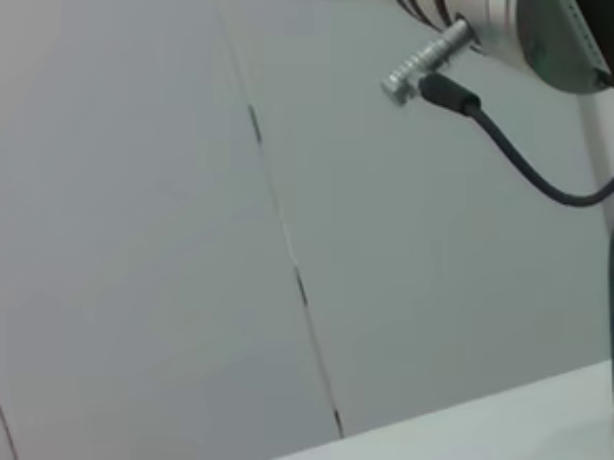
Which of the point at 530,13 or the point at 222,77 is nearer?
the point at 530,13

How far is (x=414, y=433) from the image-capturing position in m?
0.731

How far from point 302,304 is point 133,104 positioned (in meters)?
0.268

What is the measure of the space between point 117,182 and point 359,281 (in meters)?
0.269

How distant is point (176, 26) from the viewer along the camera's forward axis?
51.43 inches

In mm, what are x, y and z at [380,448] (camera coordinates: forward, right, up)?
(713, 41, -123)

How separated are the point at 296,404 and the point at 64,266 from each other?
28.2cm

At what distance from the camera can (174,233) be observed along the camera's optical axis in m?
1.344

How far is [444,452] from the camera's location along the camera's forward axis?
68.3 centimetres

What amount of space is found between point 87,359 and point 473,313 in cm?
41.1

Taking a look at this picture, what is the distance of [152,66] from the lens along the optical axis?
1315mm

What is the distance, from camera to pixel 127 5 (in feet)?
4.284

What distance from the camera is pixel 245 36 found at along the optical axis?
130.4 cm

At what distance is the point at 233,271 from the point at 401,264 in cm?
17.7

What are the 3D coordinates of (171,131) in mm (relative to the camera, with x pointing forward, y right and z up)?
(1325, -137, 100)

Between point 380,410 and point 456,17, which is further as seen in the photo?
point 380,410

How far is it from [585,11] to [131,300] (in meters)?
1.047

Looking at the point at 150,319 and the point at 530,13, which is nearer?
the point at 530,13

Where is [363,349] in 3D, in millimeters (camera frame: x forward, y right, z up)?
(1352, 60, -127)

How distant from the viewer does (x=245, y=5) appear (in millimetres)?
1299

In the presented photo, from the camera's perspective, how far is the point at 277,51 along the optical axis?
1304mm
